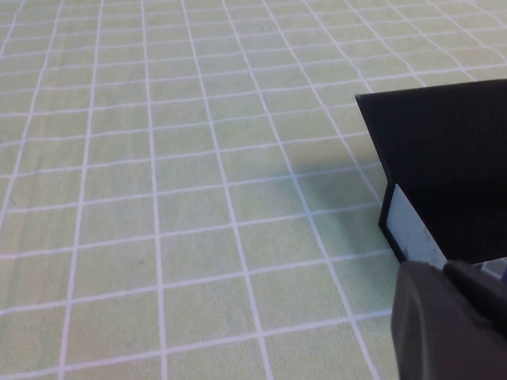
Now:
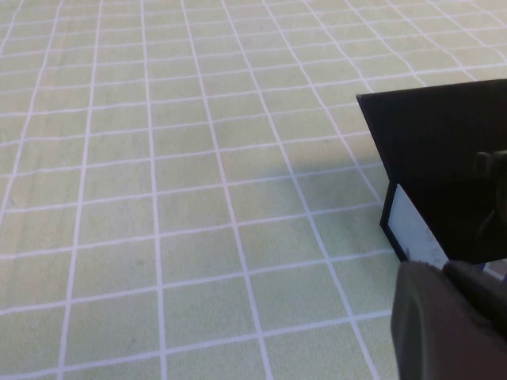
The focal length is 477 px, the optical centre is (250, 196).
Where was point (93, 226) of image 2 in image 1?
[93, 226]
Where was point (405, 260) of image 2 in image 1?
[404, 259]
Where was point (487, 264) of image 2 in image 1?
[485, 263]
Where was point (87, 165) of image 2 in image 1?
[88, 165]
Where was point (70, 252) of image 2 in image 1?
[70, 252]
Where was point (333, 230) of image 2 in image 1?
[332, 230]
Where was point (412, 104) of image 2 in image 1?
[411, 104]
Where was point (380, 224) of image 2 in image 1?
[379, 224]
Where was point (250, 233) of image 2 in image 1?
[250, 233]
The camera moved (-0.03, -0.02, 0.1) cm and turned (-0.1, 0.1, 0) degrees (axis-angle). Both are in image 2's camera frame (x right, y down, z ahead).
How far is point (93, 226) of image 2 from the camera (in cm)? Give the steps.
Same point in image 1: (93, 226)
Lens distortion: small
With the camera's turn undone = (93, 226) rotated by (0.1, -0.1, 0) degrees = (92, 225)
Shift in x = 92 - 93 = -1 px, too small to triangulate
Depth ≈ 30.9 cm
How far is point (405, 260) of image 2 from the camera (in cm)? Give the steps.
Same point in image 1: (404, 259)
Lens distortion: small
With the camera's turn undone = (404, 259) rotated by (0.1, -0.1, 0) degrees = (403, 258)
Shift in x = 403 - 405 = -2 px, too small to triangulate
Depth ≈ 27.6 cm
